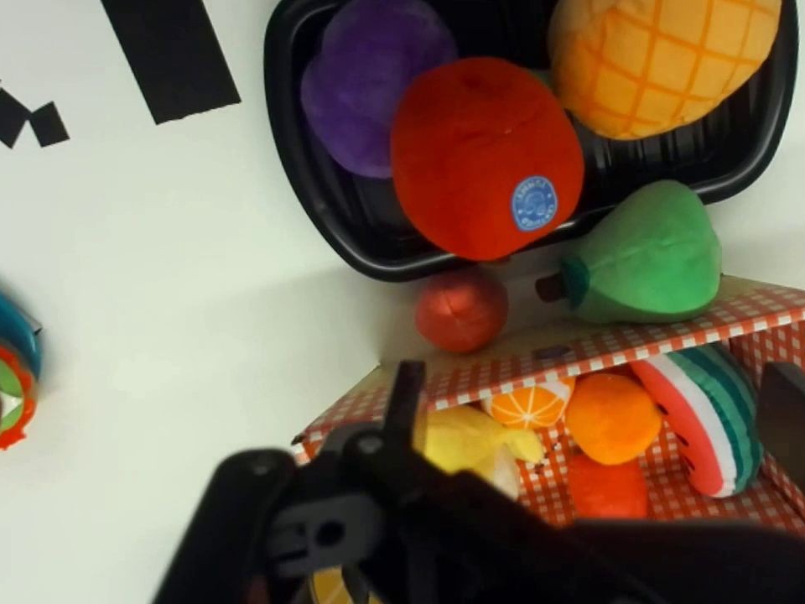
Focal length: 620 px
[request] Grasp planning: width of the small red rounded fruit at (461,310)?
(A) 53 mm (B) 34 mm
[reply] A
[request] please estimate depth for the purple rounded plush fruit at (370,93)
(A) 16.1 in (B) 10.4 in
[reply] B
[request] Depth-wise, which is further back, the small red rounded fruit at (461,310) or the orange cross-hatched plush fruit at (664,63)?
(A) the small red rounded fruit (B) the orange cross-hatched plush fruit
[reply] A
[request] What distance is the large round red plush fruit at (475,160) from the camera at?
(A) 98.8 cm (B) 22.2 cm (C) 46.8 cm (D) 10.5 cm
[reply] B
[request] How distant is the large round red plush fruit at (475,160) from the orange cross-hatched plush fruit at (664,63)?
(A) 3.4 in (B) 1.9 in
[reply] A
